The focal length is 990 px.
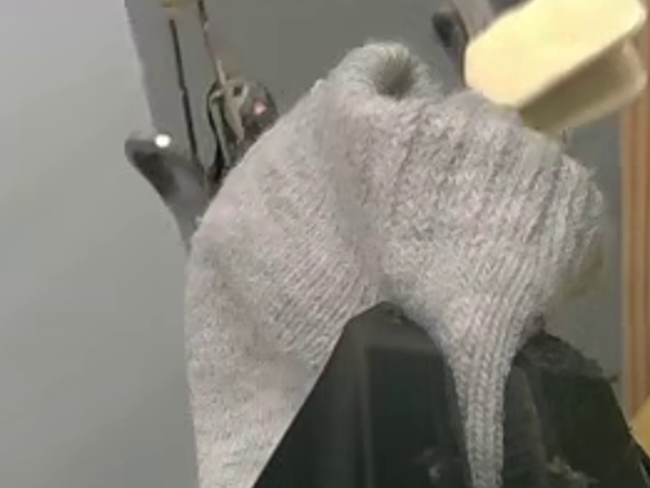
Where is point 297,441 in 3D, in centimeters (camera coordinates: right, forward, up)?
(-0.2, 7.4, -1.5)

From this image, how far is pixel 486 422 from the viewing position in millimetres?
75

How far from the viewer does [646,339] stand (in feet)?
1.58

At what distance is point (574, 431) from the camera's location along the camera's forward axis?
72 millimetres

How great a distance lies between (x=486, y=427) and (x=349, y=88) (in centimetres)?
4.2

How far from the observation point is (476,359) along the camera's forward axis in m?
0.08

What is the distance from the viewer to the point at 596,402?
7.5 centimetres

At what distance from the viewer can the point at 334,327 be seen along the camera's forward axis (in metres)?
0.10

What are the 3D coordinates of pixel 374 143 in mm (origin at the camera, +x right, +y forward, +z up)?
(5, 95, 10)

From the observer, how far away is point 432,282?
3.37 inches

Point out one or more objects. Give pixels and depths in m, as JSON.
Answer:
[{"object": "light grey sock", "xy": [389, 202], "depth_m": 0.092}]

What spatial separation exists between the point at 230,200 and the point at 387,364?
0.04 metres

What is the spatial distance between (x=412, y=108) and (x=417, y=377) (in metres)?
0.03

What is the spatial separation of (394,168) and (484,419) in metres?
0.03

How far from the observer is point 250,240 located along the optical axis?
111mm
